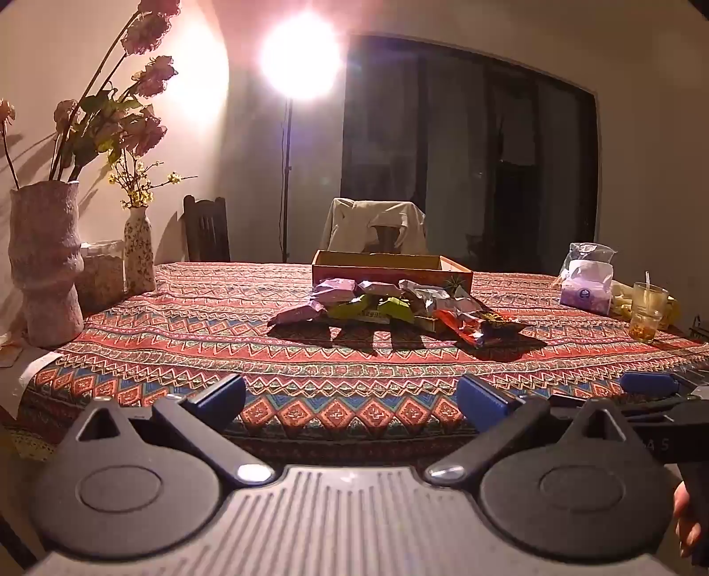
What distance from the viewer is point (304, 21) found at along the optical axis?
156.6cm

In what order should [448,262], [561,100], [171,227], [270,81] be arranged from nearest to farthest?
1. [448,262]
2. [171,227]
3. [270,81]
4. [561,100]

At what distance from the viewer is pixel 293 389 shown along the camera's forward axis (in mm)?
331

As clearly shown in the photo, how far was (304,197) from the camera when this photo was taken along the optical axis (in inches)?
83.48

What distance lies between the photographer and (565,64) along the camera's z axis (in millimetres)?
2003

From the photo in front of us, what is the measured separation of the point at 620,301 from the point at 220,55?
69.04 inches

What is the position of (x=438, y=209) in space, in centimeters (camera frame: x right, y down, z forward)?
(65.3, -64.2, 239.3)

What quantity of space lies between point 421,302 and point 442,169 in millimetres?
2096

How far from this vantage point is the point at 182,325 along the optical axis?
47.2 cm

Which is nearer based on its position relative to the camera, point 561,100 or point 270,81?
point 270,81

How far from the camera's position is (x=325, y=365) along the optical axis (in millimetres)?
384

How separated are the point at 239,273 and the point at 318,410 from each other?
64.8 cm

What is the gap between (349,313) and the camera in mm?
506

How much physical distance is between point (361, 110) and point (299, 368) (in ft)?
7.484

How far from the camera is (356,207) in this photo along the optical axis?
1634mm

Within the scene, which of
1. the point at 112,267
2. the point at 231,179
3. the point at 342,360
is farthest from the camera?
the point at 231,179

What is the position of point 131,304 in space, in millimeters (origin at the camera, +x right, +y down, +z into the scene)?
(-432, 19, 547)

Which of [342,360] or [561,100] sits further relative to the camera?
[561,100]

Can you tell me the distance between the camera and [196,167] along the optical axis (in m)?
1.127

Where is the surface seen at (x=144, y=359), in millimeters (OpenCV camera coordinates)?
(-261, 81, 351)

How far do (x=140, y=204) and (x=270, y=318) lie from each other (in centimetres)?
41.4

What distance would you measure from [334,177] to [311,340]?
190.4cm

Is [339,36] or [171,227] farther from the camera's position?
[339,36]
